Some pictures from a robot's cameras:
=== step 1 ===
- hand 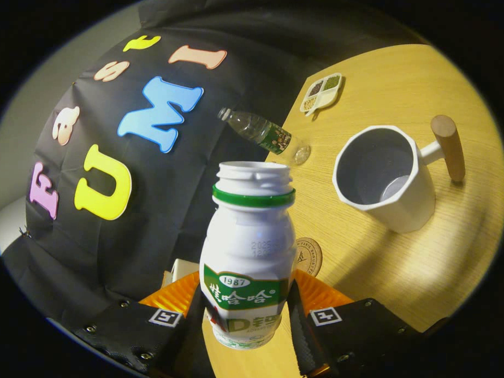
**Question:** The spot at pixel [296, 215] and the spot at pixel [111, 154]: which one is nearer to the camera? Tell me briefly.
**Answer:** It looks like the spot at pixel [296, 215] is nearer.

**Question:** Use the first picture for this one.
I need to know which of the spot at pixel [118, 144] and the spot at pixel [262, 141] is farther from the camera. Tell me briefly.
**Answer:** The spot at pixel [118, 144], it's more distant.

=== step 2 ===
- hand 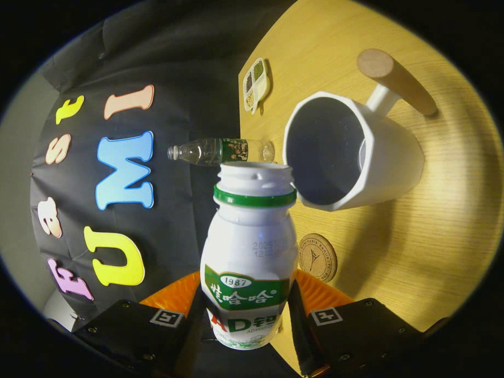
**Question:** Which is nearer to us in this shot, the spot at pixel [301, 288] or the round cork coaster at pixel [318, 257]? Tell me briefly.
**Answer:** The nearer one is the spot at pixel [301, 288].

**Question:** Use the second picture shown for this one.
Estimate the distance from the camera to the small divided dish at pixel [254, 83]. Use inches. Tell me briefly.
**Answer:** The depth is 16.0 inches.

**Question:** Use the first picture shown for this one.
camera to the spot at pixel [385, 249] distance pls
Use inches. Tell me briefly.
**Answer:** Maybe 6.0 inches.

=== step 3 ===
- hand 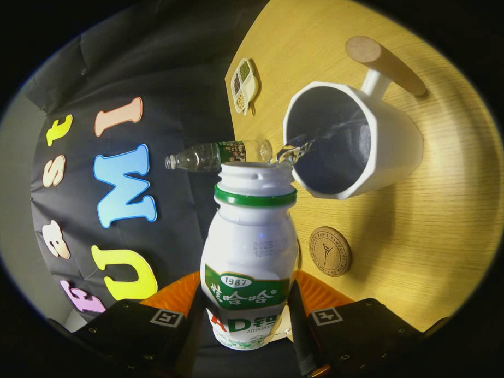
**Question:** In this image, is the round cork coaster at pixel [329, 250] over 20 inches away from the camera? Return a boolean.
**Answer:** False

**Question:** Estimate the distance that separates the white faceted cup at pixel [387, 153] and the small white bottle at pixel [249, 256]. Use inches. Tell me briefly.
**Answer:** Approximately 3.6 inches.

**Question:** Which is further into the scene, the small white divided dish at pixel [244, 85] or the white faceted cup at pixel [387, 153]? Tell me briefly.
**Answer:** The small white divided dish, it's more distant.

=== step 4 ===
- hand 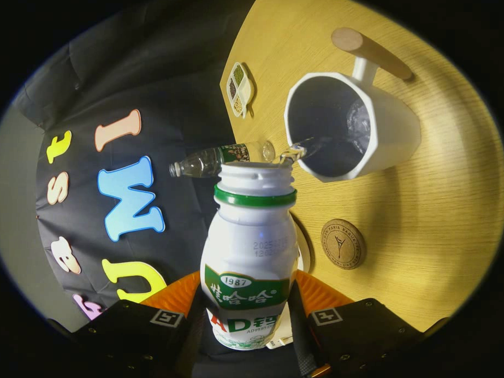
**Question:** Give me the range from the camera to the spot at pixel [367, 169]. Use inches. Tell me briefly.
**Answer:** 3.5 inches, roughly.

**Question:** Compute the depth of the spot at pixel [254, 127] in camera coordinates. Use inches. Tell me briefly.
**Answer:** Its depth is about 16.8 inches.

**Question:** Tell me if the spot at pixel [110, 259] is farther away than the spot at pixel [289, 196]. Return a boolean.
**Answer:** True

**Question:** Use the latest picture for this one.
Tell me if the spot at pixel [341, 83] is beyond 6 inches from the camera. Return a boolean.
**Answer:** False

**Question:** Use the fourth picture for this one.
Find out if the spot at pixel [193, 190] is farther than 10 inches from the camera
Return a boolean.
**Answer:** True

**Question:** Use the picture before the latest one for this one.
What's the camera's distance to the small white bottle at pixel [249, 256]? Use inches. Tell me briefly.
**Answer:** It's about 3.2 inches away.

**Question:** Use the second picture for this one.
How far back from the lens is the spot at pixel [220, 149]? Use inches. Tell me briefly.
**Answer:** 12.4 inches or so.

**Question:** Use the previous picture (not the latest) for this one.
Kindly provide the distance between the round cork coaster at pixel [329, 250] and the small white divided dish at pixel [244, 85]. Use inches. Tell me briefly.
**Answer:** Somewhere around 18.6 inches.

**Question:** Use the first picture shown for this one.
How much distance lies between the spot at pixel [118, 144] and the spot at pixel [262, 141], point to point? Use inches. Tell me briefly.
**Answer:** roughly 23.9 inches

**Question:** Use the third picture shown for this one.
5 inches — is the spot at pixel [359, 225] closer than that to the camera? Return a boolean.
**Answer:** False

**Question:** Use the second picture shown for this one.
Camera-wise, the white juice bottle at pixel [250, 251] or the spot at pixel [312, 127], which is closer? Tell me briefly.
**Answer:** Closer: the white juice bottle at pixel [250, 251]

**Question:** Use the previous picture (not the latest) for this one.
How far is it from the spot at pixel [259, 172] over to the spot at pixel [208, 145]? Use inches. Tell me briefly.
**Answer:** roughly 10.4 inches

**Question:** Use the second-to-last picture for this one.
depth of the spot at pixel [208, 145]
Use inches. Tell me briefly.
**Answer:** The camera is 12.5 inches from the spot at pixel [208, 145].

